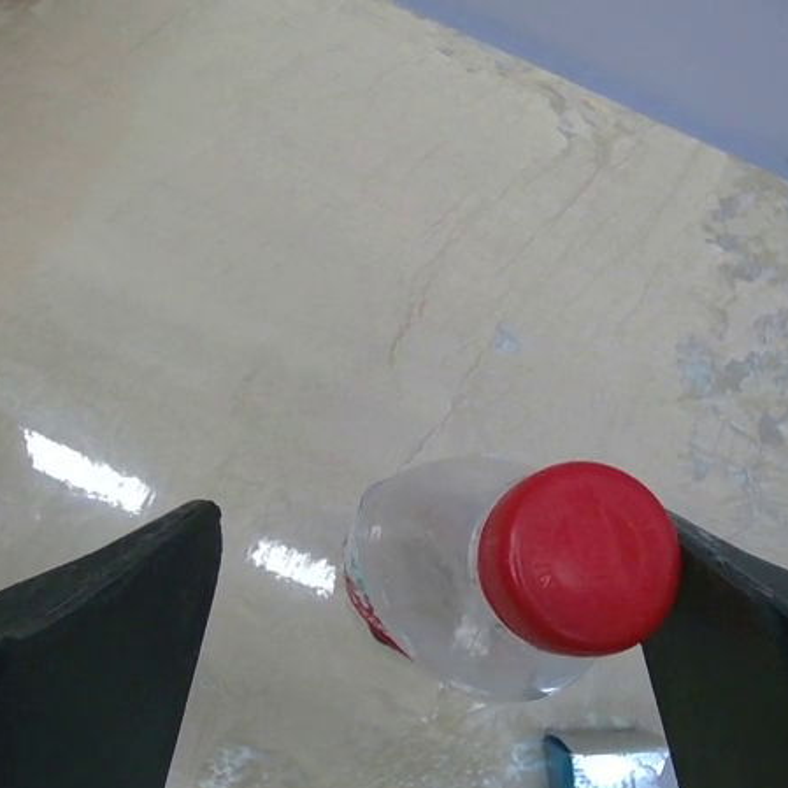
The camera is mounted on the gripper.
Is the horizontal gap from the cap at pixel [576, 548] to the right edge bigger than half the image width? no
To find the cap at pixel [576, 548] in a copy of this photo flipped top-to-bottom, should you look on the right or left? right
